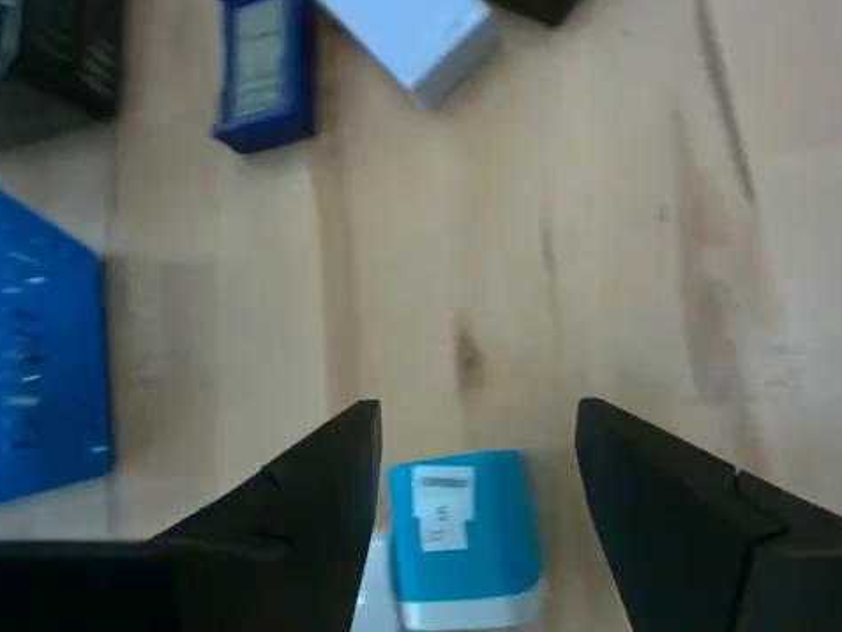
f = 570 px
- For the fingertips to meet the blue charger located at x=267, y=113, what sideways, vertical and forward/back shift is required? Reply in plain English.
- To get to the blue charger located at x=267, y=113: 2.6 inches to the left, 2.2 inches up and 4.4 inches forward.
